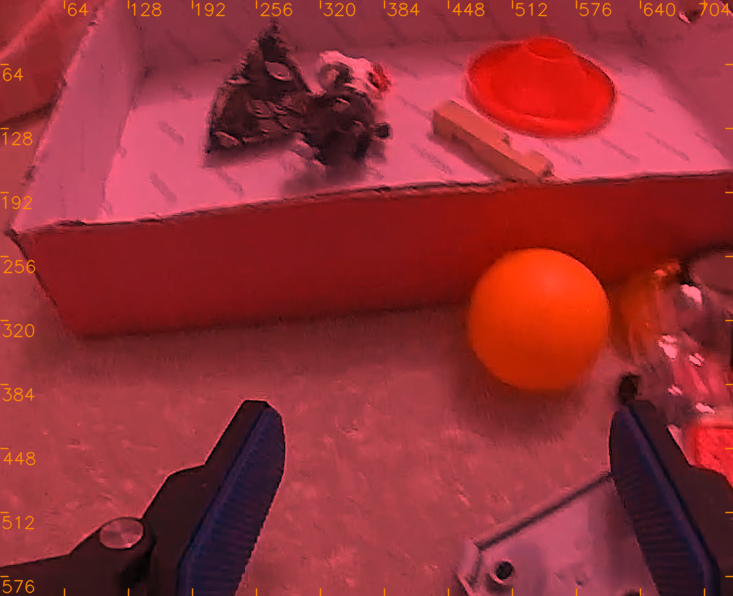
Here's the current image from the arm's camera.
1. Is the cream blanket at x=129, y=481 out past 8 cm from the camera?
Yes
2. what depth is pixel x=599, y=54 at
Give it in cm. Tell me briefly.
Depth: 29.0 cm.
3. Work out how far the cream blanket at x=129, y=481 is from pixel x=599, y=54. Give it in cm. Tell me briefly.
Just about 29.0 cm.
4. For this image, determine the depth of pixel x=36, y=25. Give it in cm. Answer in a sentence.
I'd estimate 24.3 cm.
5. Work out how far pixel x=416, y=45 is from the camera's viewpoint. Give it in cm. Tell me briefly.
Around 29.3 cm.
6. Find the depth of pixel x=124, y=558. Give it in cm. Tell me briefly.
Somewhere near 7.5 cm.
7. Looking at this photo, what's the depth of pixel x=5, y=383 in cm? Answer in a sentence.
I'd say 17.7 cm.
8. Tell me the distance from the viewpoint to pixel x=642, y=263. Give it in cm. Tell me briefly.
19.1 cm from the camera.
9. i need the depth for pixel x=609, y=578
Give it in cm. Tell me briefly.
About 13.5 cm.
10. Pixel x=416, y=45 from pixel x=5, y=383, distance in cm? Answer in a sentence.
I get 24.1 cm.
